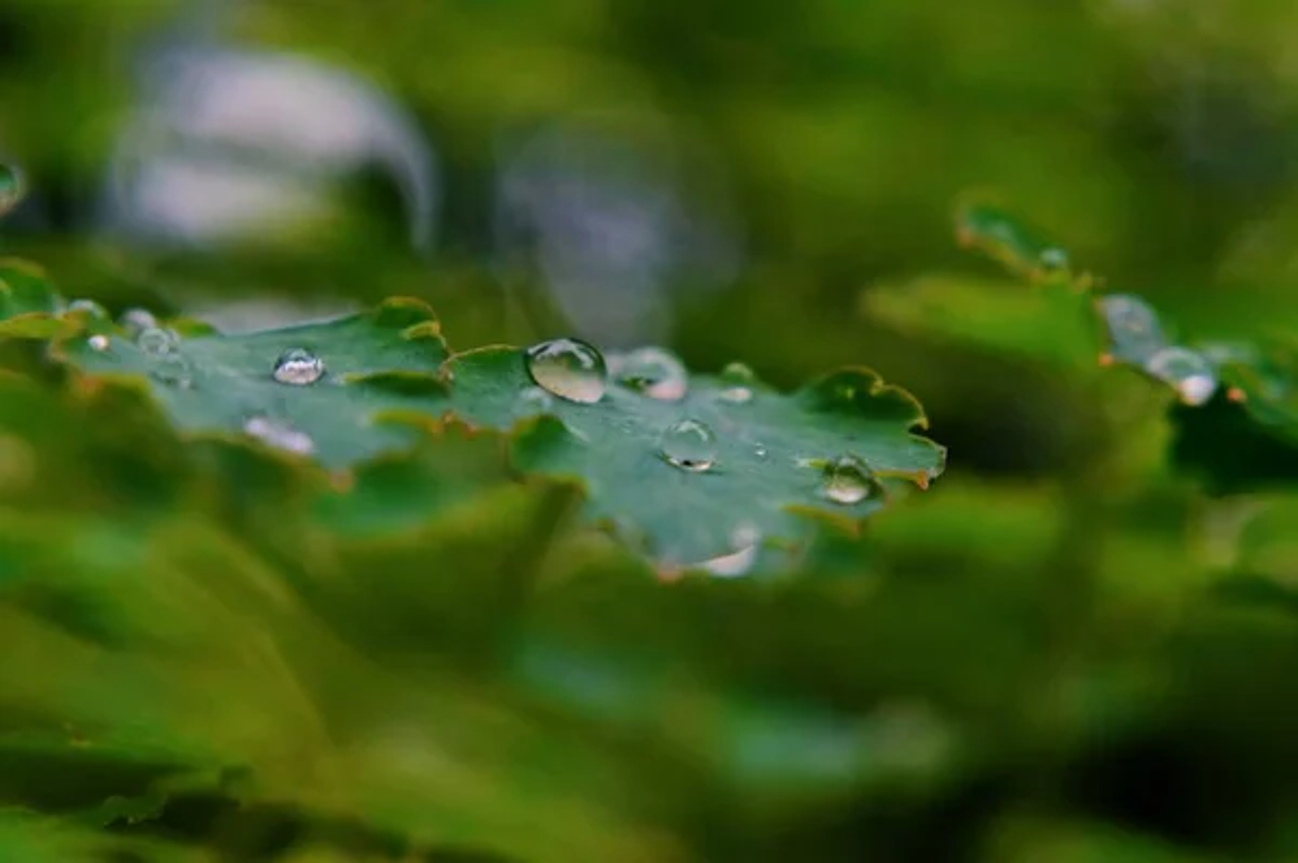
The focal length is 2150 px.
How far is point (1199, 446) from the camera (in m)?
0.128
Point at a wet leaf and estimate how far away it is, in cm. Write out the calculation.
Location: (738, 466)
Edges: (457, 409), (942, 466)
Size in pixels = sqrt((942 - 457)^2 + (466 - 409)^2) = 488 px
Actual size: about 2.6 cm
Distance from the camera = focal length * actual size / size in pixels = 2150 * 2.6 / 488 = 11.5 cm
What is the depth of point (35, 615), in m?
0.150
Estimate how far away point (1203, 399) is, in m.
0.122
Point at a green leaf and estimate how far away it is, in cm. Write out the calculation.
Location: (563, 444)
Edges: (63, 353), (933, 476)
Size in pixels = sqrt((933 - 63)^2 + (476 - 353)^2) = 879 px
Actual size: about 4.6 cm
Distance from the camera = focal length * actual size / size in pixels = 2150 * 4.6 / 879 = 11.3 cm
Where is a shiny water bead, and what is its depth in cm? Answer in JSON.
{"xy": [567, 370], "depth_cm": 11.8}
